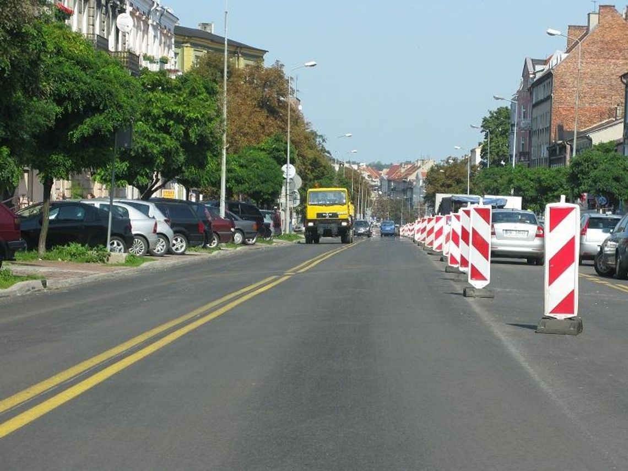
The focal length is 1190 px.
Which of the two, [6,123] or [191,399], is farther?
[6,123]

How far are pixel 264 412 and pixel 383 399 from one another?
100 centimetres

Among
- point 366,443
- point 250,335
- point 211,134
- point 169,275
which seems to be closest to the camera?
point 366,443

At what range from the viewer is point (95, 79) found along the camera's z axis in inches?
1105

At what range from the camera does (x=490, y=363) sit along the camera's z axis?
10531 millimetres

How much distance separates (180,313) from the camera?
49.3 feet

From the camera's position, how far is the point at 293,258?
34938 mm

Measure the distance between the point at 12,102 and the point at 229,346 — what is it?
9.36 meters

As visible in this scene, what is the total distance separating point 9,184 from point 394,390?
1453cm

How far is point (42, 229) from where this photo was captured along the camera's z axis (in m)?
28.2

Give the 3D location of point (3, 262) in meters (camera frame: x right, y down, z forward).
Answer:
(-6.60, 0.57, 25.25)

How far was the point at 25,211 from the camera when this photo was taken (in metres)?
30.3

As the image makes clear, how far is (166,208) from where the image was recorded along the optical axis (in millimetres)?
35219

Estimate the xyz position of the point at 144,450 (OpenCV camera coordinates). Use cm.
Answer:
(-96, 121, 671)

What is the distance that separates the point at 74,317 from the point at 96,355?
4131 mm

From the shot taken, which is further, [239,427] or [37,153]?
[37,153]

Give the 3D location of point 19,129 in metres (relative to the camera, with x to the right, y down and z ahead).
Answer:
(-4.92, -1.78, 19.89)

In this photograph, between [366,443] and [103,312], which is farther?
[103,312]

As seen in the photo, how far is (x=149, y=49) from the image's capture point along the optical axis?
7206cm

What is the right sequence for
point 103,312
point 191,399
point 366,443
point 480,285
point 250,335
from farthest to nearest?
point 480,285 > point 103,312 > point 250,335 > point 191,399 > point 366,443

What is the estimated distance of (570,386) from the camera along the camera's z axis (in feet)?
30.4

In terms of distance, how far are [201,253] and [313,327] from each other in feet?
83.3

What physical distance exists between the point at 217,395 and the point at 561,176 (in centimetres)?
7083
